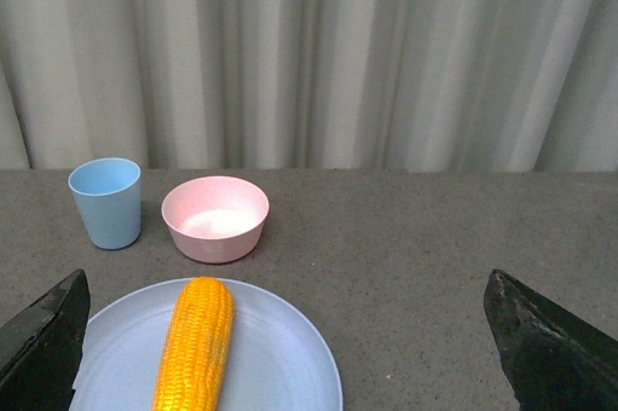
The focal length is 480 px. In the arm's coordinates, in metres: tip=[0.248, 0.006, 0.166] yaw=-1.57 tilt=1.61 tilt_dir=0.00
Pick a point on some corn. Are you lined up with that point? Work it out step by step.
Corn: pixel (194, 360)
Going straight down, the gripper lands: below the image
Error right in the image ≈ -0.048 m
Error up in the image ≈ 0.173 m
Image right, in the arm's axes = (cos(yaw), sin(yaw)) = (cos(-1.57), sin(-1.57)) = (0.001, -1.000)
Image up, in the arm's axes = (-sin(yaw), cos(yaw)) = (1.000, 0.001)
Move = error right × image right + error up × image up = -0.048 × (0.001, -1.000) + 0.173 × (1.000, 0.001) = (0.173, 0.048) m
New position = tip + move = (0.248, 0.006) + (0.173, 0.048) = (0.421, 0.054) m
Distance to move = √(0.173² + 0.048²) = 0.180 m
Lined up (within 0.02 m)? 0.180 ≥ 0.02, so no
